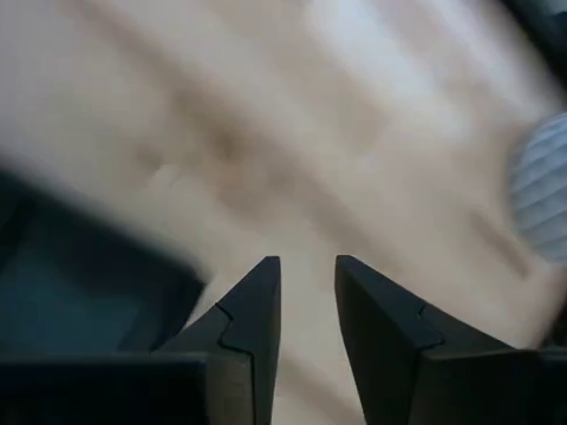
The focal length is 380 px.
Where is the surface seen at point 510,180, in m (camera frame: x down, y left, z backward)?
(-0.027, -0.187, -0.317)

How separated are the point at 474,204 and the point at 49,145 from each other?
301 millimetres

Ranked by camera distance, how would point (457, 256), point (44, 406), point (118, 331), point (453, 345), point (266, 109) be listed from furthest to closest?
point (457, 256)
point (266, 109)
point (118, 331)
point (453, 345)
point (44, 406)

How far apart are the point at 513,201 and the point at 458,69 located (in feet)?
0.38

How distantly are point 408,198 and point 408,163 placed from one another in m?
0.03

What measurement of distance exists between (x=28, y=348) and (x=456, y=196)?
0.999 ft

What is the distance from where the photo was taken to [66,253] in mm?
214

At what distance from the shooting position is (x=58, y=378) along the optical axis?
0.03 metres

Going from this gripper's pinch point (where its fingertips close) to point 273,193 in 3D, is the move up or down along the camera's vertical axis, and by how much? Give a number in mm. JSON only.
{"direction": "up", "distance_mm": 31}

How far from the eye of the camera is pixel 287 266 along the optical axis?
0.844 feet

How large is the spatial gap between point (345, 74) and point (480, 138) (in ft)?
0.42

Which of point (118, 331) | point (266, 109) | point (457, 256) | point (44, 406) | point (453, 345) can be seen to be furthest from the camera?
point (457, 256)

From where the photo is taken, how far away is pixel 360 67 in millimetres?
275

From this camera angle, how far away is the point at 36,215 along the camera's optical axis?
0.21 meters

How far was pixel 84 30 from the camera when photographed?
0.713 ft

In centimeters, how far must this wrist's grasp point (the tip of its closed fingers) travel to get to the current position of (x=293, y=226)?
15.0

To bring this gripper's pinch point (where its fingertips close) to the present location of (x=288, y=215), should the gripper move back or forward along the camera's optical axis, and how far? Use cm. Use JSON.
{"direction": "forward", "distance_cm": 14.8}

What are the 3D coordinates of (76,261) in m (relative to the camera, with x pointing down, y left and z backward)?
(0.028, 0.118, -0.216)

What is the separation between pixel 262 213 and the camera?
252 millimetres

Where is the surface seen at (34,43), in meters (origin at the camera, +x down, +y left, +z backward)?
(-0.094, 0.138, -0.209)

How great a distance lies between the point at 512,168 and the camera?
1.045ft

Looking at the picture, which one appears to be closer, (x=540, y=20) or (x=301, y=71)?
(x=301, y=71)

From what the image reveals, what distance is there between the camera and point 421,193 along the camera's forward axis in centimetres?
29.2

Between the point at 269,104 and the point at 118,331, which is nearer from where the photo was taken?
the point at 118,331

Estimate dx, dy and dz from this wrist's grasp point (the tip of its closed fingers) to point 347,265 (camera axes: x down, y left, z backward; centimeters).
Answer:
(-0.5, -0.7, 1.1)

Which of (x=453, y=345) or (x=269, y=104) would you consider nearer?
(x=453, y=345)

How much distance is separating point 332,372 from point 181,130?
19.1 cm
